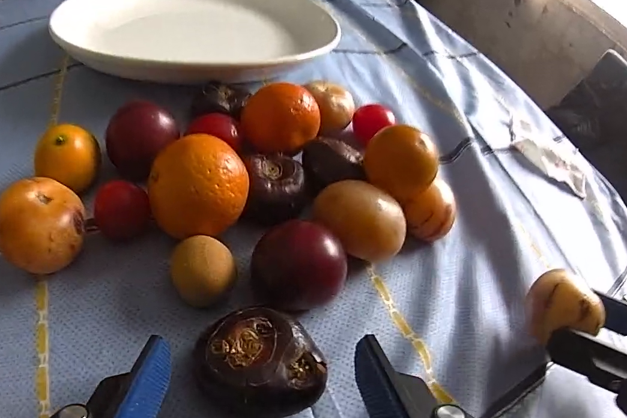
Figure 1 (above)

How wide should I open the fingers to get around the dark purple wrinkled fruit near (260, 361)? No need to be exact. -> 4cm.
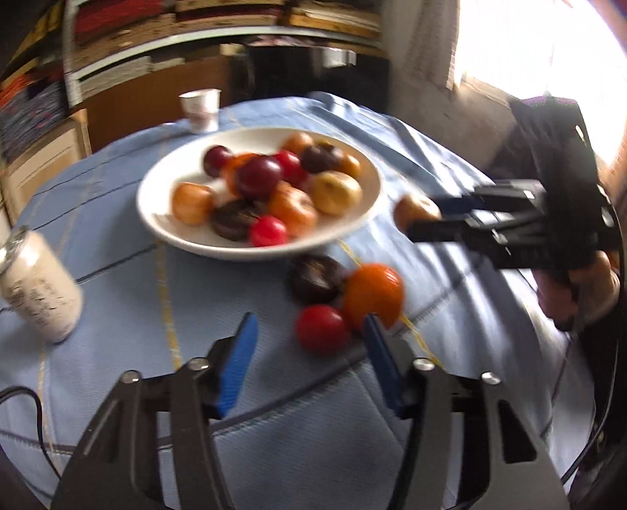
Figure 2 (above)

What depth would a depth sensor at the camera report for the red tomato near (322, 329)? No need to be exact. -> 13cm.
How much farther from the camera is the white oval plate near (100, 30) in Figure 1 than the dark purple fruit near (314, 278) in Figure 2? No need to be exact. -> 11cm.
